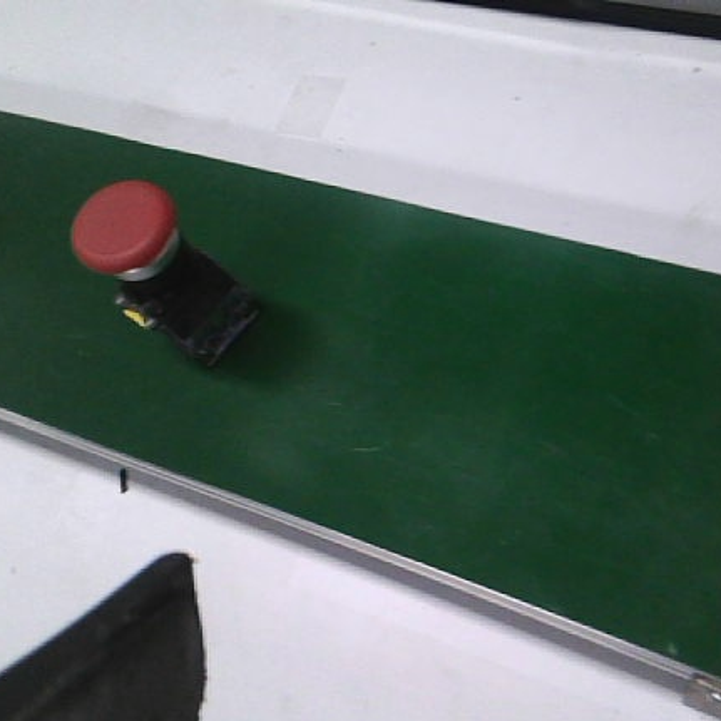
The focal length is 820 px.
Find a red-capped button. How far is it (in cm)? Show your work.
Location: (124, 224)
Endpoints: (72, 227), (174, 227)
Size in the image = 174 - 72 = 102 px
True size ≈ 3.6 cm
Distance = focal length · true size / size in the image = 820 · 3.6 / 102 = 28.9 cm
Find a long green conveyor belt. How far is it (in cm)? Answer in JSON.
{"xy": [552, 419], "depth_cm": 30.9}
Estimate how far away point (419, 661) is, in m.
0.35
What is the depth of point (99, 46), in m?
0.56
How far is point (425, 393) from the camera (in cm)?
32.3
